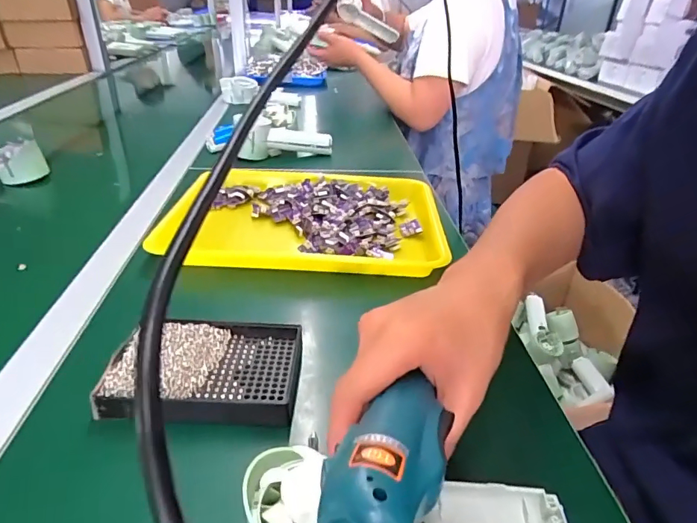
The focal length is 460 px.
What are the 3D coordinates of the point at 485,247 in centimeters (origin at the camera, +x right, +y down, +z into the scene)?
(10.6, -1.1, 35.7)

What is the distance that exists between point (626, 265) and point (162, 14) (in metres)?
2.698

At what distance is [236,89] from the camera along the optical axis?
3.722 ft

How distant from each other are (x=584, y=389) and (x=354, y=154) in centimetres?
75.9

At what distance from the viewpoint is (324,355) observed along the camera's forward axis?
1.323 ft

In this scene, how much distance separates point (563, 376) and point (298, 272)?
74.3 centimetres

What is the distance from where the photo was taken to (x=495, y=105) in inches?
42.36

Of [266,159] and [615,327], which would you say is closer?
[266,159]

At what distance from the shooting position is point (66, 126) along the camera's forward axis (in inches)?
56.56

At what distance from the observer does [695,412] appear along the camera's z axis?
13.51 inches

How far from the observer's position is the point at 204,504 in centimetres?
32.5

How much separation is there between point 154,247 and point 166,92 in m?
2.448

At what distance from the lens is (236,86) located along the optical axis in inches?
44.56

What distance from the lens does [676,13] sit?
1.279 m

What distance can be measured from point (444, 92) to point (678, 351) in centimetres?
78.5

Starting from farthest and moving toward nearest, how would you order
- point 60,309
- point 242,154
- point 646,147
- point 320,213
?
point 242,154 → point 320,213 → point 60,309 → point 646,147

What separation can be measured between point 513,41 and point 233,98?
2.183ft

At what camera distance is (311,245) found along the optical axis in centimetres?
53.1

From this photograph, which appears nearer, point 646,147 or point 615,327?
point 646,147

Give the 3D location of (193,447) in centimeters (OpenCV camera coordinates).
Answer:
(-11.2, 13.4, 33.6)

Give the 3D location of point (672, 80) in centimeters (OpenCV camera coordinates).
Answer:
(21.3, -11.9, 30.0)

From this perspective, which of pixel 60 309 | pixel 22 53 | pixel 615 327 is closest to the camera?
pixel 60 309

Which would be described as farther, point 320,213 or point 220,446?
point 320,213
